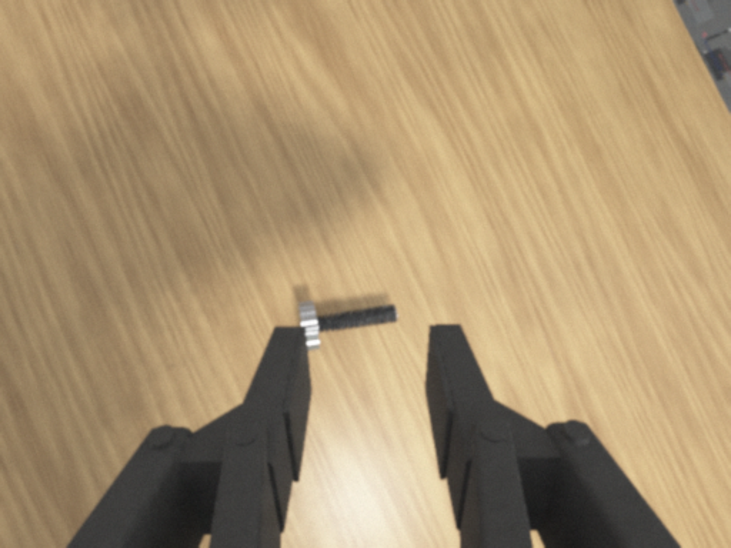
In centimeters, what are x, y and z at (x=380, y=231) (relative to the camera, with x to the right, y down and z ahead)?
(1.0, -2.7, 27.7)

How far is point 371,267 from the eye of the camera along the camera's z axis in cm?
27.3

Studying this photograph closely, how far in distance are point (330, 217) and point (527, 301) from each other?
141 millimetres

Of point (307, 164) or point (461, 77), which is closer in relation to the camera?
point (307, 164)

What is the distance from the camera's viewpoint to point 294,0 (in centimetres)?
28.7

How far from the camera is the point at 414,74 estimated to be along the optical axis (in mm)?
293

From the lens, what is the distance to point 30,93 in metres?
0.26

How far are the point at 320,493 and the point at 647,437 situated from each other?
0.22m

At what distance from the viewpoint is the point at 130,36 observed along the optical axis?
26.8cm

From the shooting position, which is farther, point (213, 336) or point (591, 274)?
point (591, 274)

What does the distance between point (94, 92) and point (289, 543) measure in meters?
0.29

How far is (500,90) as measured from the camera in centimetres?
30.2

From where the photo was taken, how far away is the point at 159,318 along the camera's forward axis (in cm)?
25.1

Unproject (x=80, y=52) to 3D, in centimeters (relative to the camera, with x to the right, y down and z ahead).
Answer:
(-17.3, -13.5, 26.2)

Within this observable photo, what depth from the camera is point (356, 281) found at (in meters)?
0.27

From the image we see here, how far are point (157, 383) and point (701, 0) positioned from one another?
150.7 centimetres
